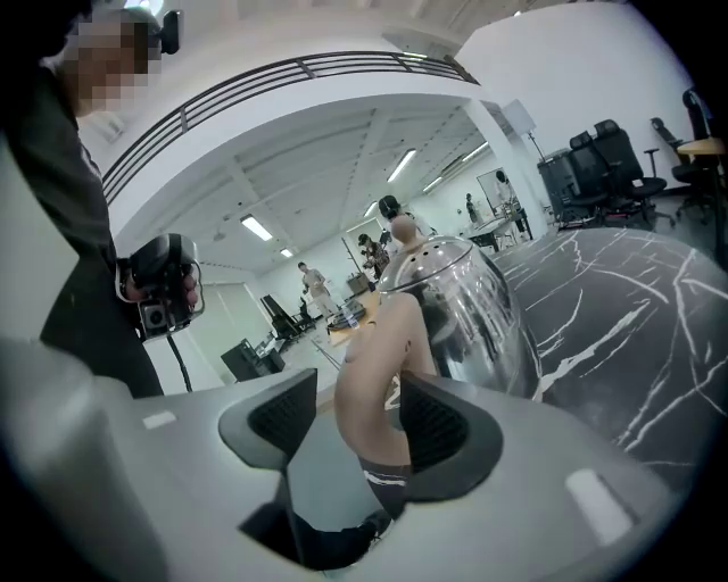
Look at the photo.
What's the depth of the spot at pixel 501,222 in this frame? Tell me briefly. Its depth is about 1.71 m.
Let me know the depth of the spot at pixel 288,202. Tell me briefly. The depth is 3.00 m.
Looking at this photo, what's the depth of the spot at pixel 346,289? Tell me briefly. The camera is 5.63 m from the spot at pixel 346,289.
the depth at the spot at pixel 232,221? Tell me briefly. Maybe 2.40 m.
